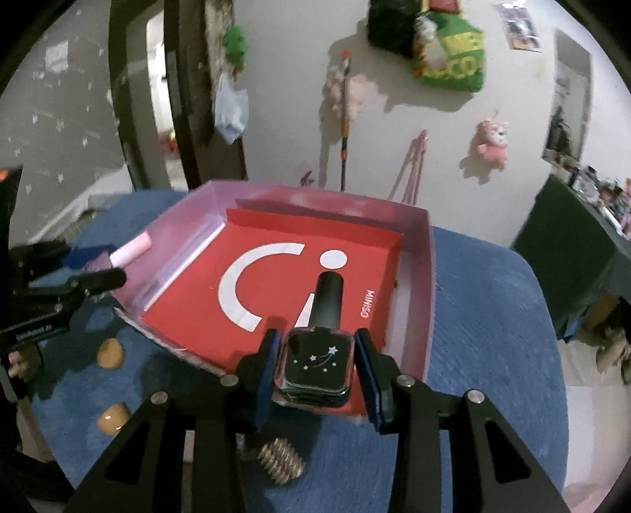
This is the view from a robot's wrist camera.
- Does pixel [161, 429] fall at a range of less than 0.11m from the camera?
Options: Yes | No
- Yes
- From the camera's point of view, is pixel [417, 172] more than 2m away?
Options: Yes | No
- No
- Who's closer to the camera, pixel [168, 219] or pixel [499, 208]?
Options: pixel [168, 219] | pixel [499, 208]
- pixel [168, 219]
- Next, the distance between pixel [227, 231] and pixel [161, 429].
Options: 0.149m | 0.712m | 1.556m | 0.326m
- 0.326m
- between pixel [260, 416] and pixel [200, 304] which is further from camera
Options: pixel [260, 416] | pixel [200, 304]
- pixel [200, 304]
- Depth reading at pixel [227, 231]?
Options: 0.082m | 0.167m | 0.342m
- 0.342m
